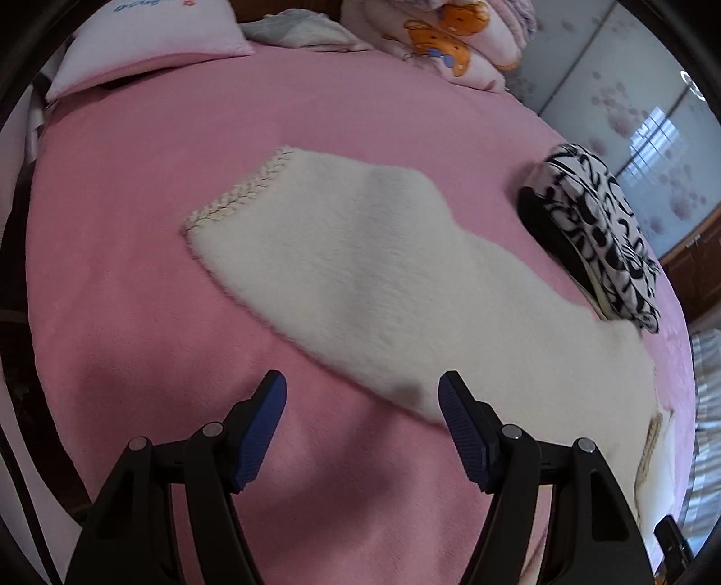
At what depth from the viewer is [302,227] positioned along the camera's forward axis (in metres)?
0.161

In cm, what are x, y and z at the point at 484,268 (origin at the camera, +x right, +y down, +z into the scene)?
(9.3, -2.7, 18.7)

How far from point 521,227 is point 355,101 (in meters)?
0.270

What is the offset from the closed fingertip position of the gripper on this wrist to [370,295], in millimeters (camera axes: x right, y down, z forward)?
(7, -40, 17)

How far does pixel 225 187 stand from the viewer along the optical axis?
0.165m

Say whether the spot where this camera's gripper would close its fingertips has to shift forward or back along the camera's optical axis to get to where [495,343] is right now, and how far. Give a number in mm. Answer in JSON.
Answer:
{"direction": "forward", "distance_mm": 31}

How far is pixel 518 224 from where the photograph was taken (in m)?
0.279

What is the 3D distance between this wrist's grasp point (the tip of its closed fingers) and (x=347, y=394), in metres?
0.011

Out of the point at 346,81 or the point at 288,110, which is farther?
the point at 346,81

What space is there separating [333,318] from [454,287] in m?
0.079

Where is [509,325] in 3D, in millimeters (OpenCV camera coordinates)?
(105, 14, 172)

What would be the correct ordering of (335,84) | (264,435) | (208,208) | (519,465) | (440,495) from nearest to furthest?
(519,465)
(264,435)
(440,495)
(208,208)
(335,84)

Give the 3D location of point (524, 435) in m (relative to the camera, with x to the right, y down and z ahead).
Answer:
(0.052, 0.041, 0.069)

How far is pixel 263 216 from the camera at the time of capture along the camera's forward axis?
0.520ft

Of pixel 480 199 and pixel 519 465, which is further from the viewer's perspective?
pixel 480 199

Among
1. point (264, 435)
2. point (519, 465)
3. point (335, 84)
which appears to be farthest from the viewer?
point (335, 84)

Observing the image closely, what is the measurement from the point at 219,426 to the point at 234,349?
55 millimetres

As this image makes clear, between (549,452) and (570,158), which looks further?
(570,158)

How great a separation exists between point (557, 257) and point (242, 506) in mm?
400

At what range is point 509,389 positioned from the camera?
5.91 inches

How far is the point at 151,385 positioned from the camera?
0.101 meters

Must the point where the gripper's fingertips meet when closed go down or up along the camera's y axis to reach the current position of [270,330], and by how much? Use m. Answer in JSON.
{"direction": "up", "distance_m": 0.022}

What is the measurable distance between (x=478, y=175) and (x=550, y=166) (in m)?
0.096

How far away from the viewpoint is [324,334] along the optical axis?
13.6 cm

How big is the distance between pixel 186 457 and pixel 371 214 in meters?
0.162

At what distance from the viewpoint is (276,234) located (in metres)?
0.154

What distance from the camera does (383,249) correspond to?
160 millimetres
